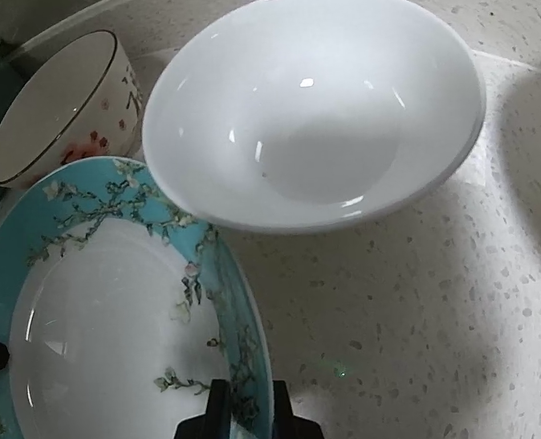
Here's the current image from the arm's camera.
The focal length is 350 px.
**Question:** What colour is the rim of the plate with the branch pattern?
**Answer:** Teal blue

**Question:** Measure how far the surface at (476, 224) and the surface at (184, 117) are from each other. Give it in centimeters. Digits only.
**Answer:** 12.6

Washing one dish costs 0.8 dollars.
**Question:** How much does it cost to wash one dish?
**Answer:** 0.8 dollars

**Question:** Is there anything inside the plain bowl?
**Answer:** No, the plain bowl is empty.

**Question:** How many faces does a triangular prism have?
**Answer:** Five

**Question:** From where the camera sits, does the surface at (476, 224) lie nearer than the plain white bowl seen at (313, 107)? True or false?
**Answer:** True.

**Question:** What's the distance between the surface at (348, 263) and the plain white bowl seen at (313, 107), in centimeters? Digits only.
**Answer:** 7.5

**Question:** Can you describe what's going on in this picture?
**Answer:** Some dishes sit close together on a pale speckled surface, including a plain bowl, a decorated plate and part of a floral bowl or cup. The dark tips of a gripper reach in at the bottom edge, near the plate.

**Question:** Estimate how far from the lens the surface at (348, 263) is. Give it in centimeters. Digits only.
**Answer:** 14.0

